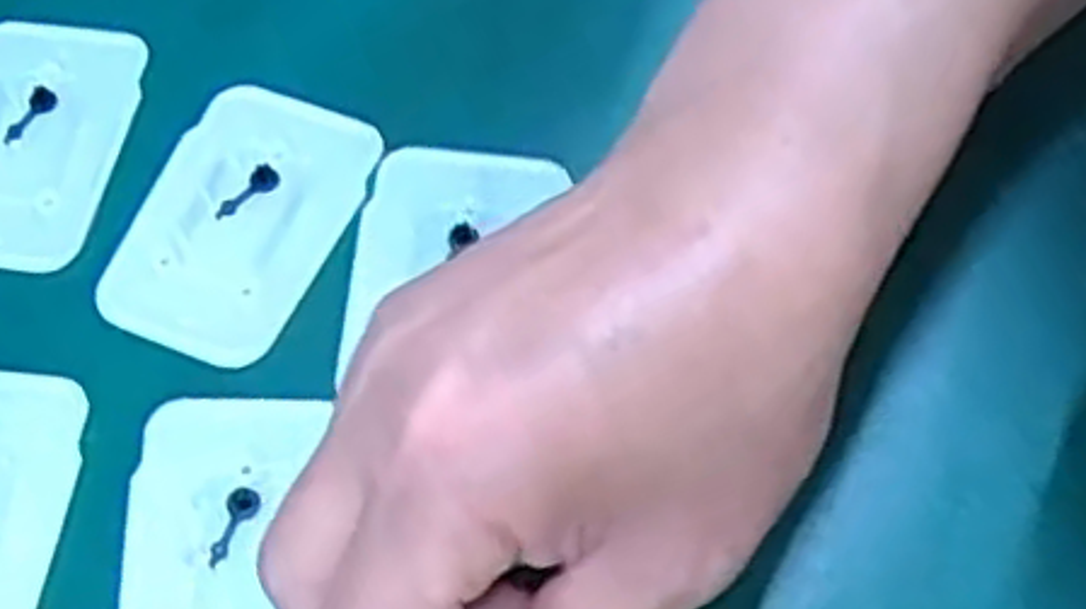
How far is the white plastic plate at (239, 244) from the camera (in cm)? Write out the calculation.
Opposite edges: (309, 102), (165, 350)
Real size ≈ 6.5 cm
Apparent size = √((309 - 165)² + (350 - 102)²) = 287 px
Focal length ≈ 1400 px
Distance from the camera = focal length · real size / apparent size = 1400 · 6.5 / 287 = 31.7 cm
